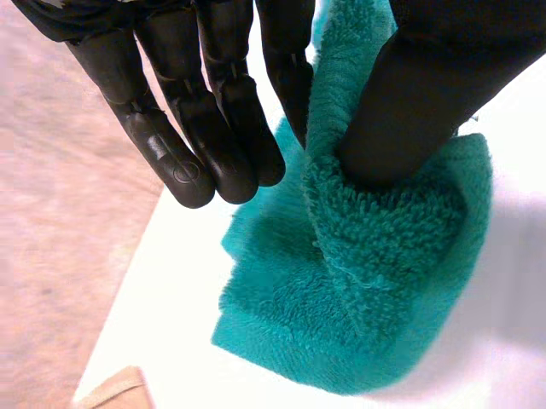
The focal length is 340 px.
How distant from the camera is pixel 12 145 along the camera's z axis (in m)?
0.468

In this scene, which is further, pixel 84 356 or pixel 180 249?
pixel 84 356

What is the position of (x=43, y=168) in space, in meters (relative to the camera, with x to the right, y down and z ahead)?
(-0.339, -0.058, 0.488)

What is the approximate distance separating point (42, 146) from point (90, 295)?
23.7cm

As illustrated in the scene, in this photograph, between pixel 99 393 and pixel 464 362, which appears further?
pixel 99 393

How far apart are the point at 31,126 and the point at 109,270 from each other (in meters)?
0.243

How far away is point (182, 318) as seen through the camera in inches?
12.93

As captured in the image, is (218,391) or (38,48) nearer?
(218,391)

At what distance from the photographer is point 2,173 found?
0.462 meters

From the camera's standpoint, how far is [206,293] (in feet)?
1.036

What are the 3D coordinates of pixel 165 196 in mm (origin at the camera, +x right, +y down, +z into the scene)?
(-180, -18, 559)

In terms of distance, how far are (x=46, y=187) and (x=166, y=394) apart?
1.224 feet

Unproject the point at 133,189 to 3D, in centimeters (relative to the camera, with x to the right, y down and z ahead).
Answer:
(-23.5, -3.0, 55.9)

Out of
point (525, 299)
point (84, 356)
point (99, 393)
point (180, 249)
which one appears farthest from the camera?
point (84, 356)

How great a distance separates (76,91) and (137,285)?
0.312 metres

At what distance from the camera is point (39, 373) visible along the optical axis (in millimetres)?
493

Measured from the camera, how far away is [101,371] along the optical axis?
0.460 m

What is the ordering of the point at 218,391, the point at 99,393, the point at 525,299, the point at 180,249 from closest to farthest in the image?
the point at 525,299, the point at 218,391, the point at 99,393, the point at 180,249

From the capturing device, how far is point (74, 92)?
20.01 inches

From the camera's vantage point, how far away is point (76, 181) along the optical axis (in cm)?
51.3

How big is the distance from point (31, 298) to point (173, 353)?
1.032ft

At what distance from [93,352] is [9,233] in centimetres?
22.2

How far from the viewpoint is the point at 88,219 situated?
52.3 centimetres
